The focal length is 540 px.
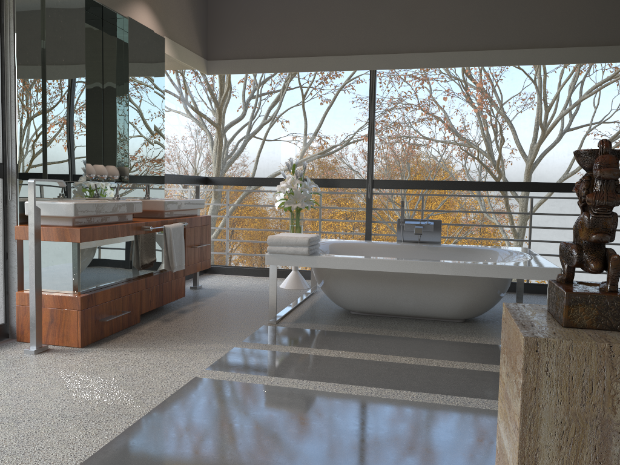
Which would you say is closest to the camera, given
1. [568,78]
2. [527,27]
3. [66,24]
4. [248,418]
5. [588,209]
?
[588,209]

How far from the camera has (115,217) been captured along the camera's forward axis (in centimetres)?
364

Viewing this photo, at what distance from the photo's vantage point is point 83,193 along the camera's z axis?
12.6ft

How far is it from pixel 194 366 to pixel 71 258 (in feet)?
3.38

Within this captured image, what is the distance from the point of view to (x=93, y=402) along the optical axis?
2.38m

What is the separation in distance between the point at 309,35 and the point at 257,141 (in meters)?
2.65

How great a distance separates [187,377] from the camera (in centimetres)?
272

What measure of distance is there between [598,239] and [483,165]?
1639cm

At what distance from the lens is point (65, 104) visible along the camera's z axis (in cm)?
361

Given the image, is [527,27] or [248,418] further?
[527,27]

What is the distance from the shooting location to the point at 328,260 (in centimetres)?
372

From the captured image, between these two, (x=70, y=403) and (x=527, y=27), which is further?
(x=527, y=27)

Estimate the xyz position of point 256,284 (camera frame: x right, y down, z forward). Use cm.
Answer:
(-54, 58, 542)

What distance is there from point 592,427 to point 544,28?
16.1 ft

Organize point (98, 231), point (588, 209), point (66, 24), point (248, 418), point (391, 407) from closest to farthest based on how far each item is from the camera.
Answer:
point (588, 209)
point (248, 418)
point (391, 407)
point (98, 231)
point (66, 24)

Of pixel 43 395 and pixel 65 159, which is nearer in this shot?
pixel 43 395

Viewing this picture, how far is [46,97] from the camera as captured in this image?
135 inches

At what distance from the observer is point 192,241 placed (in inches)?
179

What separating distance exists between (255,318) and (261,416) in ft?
5.65

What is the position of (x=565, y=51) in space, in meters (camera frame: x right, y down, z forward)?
(2.38, -1.63, 4.99)

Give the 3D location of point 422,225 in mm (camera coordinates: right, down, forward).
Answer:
(1017, -14, 4835)

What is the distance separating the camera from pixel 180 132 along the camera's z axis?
7302 millimetres

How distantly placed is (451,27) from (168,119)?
12.2 feet
